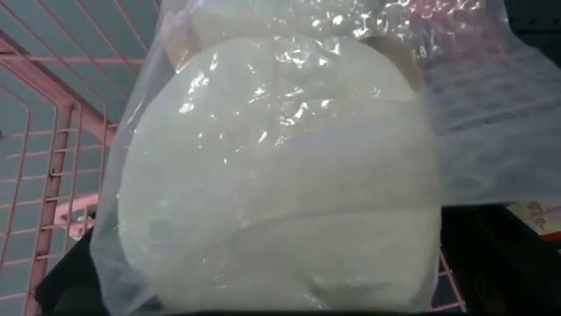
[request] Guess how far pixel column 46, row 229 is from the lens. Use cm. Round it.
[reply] 25 cm
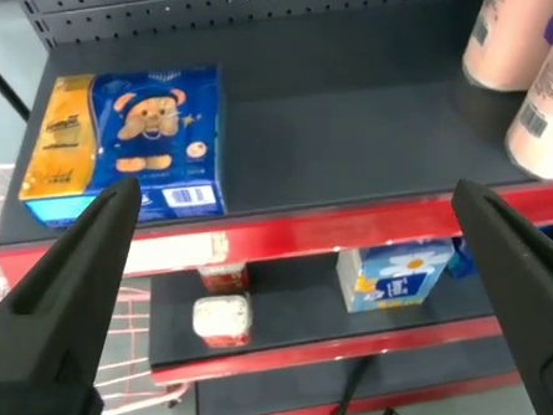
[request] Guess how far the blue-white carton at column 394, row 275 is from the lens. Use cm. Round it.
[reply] 62 cm
